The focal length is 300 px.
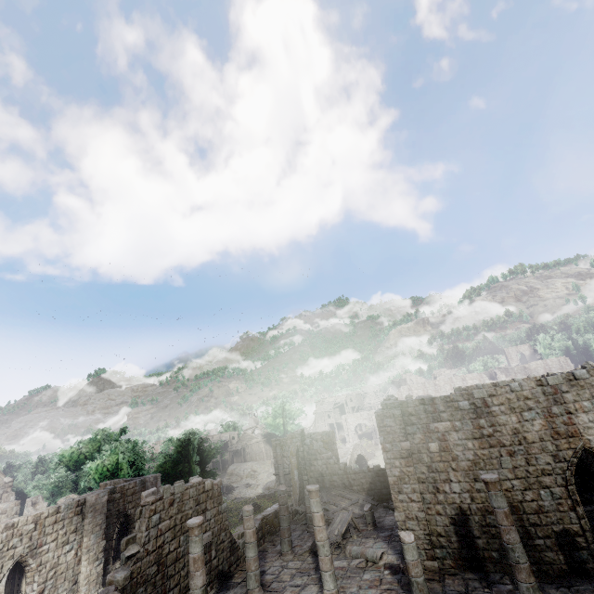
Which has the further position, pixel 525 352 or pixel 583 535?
pixel 525 352

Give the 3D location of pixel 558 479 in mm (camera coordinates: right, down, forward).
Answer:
(10652, 7436, 12109)

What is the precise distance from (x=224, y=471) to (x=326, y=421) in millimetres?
29339

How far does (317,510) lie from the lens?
12.6 meters

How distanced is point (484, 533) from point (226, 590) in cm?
1178

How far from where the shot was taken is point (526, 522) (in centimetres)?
1212

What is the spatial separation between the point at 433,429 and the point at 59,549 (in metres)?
23.9

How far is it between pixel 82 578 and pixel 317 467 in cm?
1708

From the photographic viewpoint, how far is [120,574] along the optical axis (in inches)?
420

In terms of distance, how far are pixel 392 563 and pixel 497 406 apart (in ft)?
28.7

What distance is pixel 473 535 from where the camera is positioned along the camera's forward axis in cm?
1266

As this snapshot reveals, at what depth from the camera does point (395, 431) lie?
14492mm

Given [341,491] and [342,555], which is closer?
[342,555]

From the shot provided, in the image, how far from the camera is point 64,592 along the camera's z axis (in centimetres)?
1830

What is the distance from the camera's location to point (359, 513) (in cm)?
2009

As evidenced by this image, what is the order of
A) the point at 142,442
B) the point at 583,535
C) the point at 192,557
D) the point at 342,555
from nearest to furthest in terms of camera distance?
the point at 192,557, the point at 583,535, the point at 342,555, the point at 142,442

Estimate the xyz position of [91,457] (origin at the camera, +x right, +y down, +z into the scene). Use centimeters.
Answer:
(-2844, 2215, 4109)

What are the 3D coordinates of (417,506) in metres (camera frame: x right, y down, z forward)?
(5.44, 9.47, 13.44)

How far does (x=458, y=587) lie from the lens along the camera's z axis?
1141cm

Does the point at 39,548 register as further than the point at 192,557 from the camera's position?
Yes

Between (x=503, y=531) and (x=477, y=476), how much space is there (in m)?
3.14

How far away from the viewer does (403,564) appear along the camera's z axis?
44.3ft

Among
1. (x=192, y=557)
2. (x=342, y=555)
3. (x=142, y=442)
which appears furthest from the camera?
(x=142, y=442)
